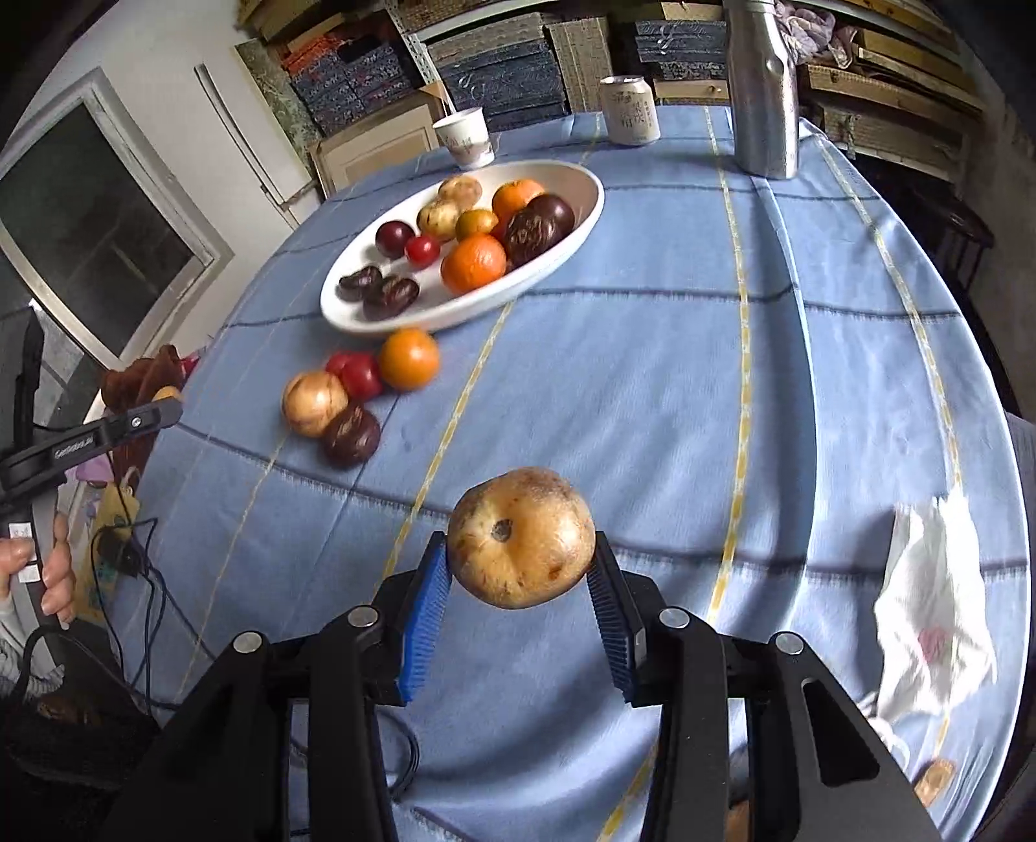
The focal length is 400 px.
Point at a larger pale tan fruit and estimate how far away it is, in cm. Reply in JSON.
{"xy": [519, 533], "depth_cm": 10.6}
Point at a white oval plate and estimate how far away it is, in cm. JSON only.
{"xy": [465, 308], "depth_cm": 23.2}
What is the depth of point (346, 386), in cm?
24.9
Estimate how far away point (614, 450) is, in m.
0.189
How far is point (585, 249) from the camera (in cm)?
27.7
